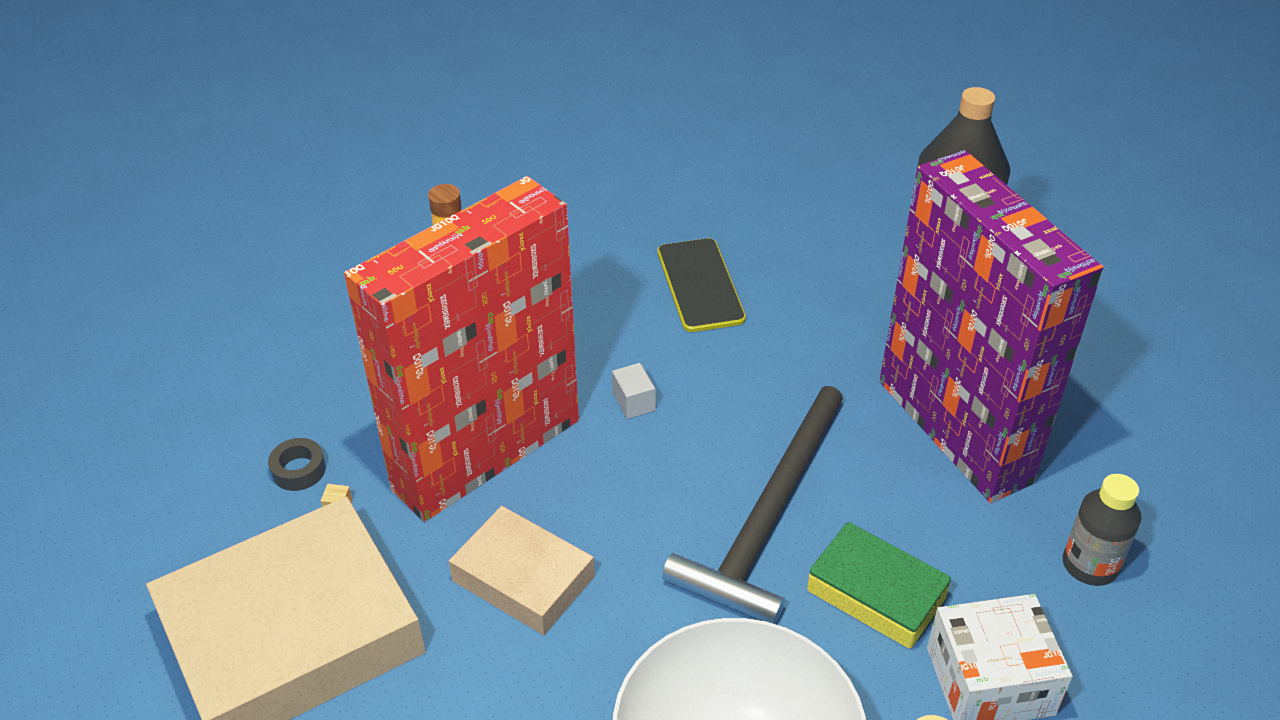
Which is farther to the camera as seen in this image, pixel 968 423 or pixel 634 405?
pixel 634 405

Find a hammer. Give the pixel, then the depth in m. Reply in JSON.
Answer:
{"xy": [758, 526], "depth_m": 1.216}

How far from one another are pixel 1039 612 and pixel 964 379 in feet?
0.777

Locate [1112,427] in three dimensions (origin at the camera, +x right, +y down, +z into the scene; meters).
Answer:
(0.484, 0.069, 1.336)

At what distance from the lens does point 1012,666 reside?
1.065 metres

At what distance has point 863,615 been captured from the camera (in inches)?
45.71

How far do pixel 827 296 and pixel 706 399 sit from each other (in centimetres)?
21.5

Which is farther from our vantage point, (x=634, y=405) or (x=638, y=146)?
(x=638, y=146)

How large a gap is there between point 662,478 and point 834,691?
310mm

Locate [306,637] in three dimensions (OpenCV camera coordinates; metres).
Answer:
(-0.281, 0.234, 1.100)

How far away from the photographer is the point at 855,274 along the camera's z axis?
1508 millimetres

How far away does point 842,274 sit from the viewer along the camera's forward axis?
4.947ft

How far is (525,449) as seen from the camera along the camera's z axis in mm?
1305

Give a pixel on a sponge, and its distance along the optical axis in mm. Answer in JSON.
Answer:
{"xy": [878, 584], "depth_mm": 1160}

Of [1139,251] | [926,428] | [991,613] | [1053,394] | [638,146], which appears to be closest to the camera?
[991,613]

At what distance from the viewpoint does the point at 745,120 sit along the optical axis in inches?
68.08

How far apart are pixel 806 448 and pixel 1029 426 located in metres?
0.214

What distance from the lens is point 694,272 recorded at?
1.499 m

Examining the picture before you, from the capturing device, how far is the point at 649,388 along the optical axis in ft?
4.362
